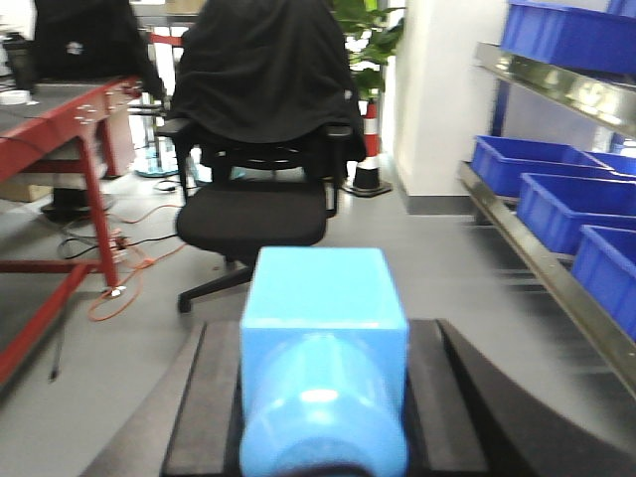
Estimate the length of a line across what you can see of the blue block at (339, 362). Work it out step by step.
Real span ≈ 2.9 cm
Endpoints: (241, 362), (405, 362)
Span in the image = 405 - 241 = 164 px
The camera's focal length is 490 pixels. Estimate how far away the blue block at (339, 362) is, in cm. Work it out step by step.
Distance = focal length * real span / span in the image = 490 * 2.9 / 164 = 8.7 cm
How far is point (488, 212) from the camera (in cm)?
196.1
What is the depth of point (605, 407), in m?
1.428
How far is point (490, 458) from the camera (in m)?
0.075
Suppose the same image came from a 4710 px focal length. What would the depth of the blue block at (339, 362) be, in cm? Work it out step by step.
Distance = focal length * real span / span in the image = 4710 * 2.9 / 164 = 83.3 cm
